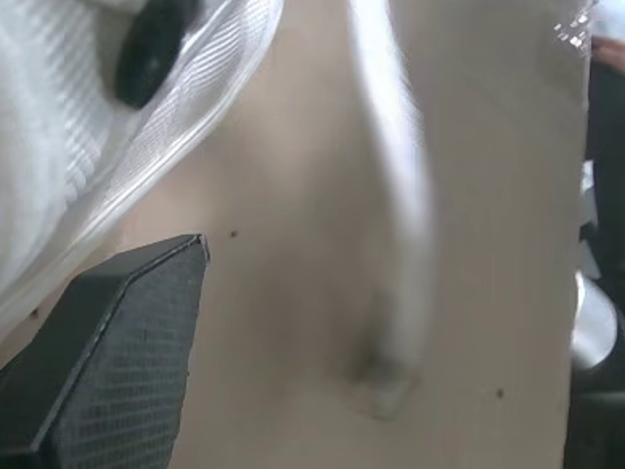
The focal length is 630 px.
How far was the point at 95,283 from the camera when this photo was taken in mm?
77

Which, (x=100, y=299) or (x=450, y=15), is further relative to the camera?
(x=450, y=15)

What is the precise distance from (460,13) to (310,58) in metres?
0.076

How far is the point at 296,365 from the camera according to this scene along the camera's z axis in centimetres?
12.4

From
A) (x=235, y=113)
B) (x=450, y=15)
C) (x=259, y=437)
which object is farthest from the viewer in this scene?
(x=450, y=15)

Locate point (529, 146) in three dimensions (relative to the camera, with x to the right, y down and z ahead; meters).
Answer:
(0.069, -0.028, 0.194)

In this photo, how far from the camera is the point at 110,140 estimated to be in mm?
81

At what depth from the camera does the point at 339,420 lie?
122mm

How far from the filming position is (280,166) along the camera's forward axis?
147 millimetres

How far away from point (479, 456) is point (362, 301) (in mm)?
41

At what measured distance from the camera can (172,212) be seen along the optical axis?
129 mm

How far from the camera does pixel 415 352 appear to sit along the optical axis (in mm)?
136

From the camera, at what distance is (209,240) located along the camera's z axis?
13.0 cm

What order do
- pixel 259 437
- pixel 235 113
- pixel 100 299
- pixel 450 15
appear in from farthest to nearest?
pixel 450 15, pixel 235 113, pixel 259 437, pixel 100 299

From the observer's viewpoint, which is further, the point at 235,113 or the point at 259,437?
the point at 235,113

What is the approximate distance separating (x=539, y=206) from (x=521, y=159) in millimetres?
17

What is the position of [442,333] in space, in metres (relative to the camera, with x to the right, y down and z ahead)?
(0.030, 0.022, 0.142)

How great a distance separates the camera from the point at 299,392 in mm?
121

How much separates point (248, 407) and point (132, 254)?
4.2 cm

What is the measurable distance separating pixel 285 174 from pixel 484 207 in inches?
2.26

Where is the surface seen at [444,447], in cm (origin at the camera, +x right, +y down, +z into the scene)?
(2.7, 4.3, 12.8)

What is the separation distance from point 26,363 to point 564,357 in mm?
128

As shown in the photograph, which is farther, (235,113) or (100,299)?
(235,113)
